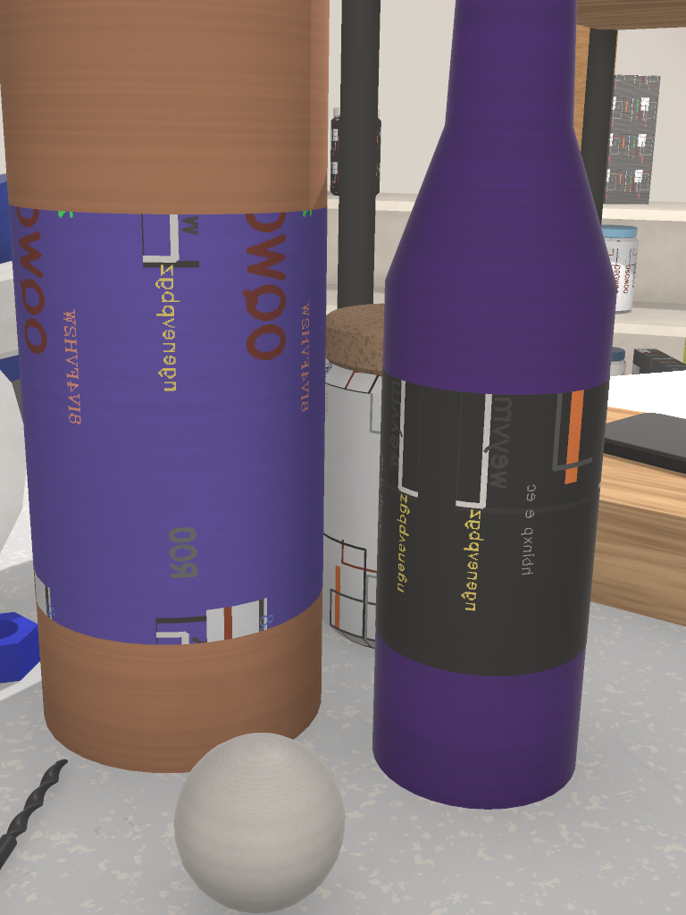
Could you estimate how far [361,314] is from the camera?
382 millimetres

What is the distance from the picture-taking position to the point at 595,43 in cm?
61.4

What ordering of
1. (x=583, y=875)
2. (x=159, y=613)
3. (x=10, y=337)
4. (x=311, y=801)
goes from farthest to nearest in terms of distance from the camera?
1. (x=10, y=337)
2. (x=159, y=613)
3. (x=583, y=875)
4. (x=311, y=801)

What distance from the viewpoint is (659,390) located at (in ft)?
2.61

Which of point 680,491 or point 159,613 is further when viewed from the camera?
point 680,491

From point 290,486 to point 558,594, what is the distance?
0.08 m

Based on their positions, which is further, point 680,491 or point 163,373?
point 680,491

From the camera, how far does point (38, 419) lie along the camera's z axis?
0.29 metres

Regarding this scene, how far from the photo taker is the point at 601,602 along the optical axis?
0.42 m

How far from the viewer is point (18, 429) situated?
1.259 ft

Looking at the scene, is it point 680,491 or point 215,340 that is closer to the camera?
point 215,340

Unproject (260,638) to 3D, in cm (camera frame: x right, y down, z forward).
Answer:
(-2.3, 5.1, 30.5)

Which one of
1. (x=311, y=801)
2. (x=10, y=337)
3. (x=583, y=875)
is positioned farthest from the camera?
(x=10, y=337)

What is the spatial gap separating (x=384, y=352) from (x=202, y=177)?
6.4 cm

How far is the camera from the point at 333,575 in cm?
38.1

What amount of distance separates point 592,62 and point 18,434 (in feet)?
1.34

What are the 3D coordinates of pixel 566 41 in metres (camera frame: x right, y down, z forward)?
(0.053, -0.098, 0.256)

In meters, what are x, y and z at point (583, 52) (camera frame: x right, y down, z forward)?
(0.675, -1.136, 3.034)

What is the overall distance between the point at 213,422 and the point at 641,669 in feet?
0.60

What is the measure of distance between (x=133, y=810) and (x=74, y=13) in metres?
0.20

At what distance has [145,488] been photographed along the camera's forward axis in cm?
28.3

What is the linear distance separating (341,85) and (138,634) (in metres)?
0.25

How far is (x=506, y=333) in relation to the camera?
0.26 m
